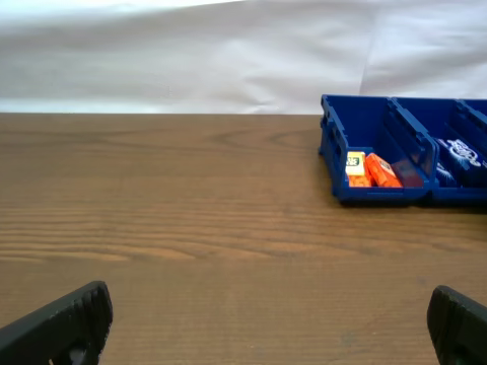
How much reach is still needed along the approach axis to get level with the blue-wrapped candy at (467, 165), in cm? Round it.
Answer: 30
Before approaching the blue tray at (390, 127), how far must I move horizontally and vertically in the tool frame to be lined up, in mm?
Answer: right 149; down 57
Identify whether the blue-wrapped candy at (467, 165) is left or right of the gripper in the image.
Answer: right
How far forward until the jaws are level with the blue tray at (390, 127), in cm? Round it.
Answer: 37
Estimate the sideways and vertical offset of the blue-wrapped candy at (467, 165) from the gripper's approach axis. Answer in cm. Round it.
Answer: right 22; down 8
